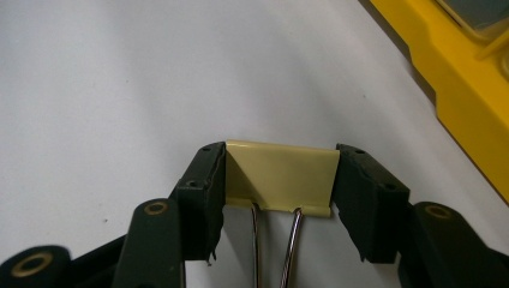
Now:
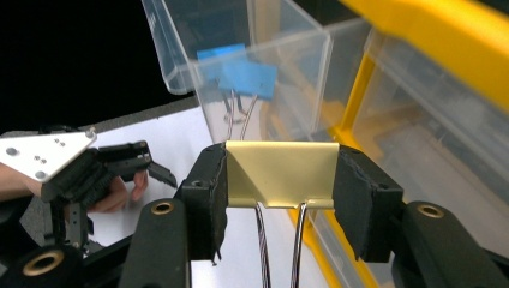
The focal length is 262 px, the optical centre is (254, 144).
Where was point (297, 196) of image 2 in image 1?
moved
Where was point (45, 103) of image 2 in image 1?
out of view
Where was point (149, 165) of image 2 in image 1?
out of view
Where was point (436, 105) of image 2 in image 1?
out of view
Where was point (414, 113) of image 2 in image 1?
out of view
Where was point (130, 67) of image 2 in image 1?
out of view
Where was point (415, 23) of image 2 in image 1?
out of view
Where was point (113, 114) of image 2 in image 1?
out of view
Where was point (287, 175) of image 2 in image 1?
moved
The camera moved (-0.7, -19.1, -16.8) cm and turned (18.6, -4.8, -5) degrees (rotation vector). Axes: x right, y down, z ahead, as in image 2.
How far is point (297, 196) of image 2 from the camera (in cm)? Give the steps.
In image 1: it moved, so can't triangulate
Depth ≈ 8.8 cm
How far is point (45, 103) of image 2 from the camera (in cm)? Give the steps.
In image 1: out of view, so can't triangulate
Depth ≈ 100.3 cm
